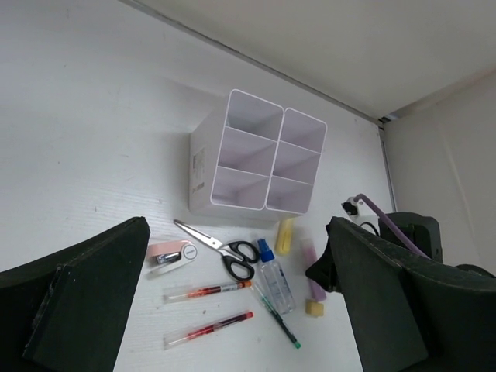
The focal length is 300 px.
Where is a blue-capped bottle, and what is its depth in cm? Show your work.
Location: (280, 292)
Endpoints: (259, 239), (287, 312)
Span in the image = √((287 − 259)² + (312 − 239)²) = 78 px
Real span ≈ 12.9 cm
Distance = focal length × real span / span in the image = 300 × 12.9 / 78 = 49.6 cm
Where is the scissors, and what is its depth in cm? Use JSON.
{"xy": [233, 256], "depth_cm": 49.0}
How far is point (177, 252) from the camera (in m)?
0.417
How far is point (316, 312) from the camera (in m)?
0.549
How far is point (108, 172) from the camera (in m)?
0.415
